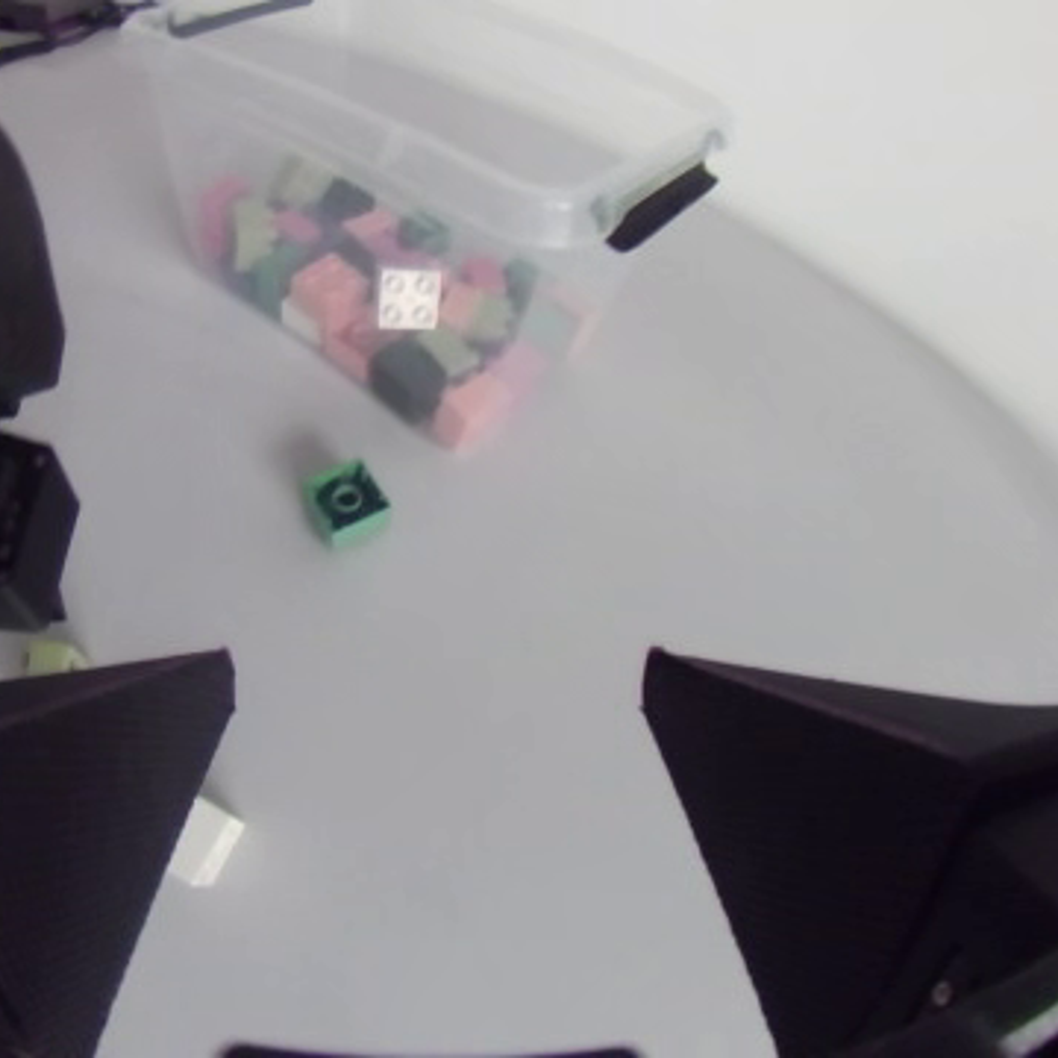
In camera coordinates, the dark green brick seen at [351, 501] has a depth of 31cm.
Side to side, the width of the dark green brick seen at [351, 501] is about 4cm.
